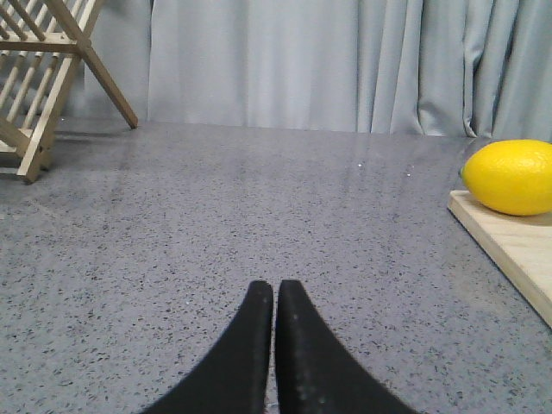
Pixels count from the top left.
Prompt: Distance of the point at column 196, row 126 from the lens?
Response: 752 millimetres

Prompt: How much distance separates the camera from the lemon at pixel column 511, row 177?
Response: 355 millimetres

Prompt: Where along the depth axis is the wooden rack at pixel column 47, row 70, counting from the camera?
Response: 540 millimetres

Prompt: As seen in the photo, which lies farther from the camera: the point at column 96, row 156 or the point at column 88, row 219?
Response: the point at column 96, row 156

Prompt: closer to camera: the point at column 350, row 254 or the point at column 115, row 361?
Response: the point at column 115, row 361

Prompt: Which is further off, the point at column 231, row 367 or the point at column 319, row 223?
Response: the point at column 319, row 223

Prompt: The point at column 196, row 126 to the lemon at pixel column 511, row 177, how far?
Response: 530 millimetres

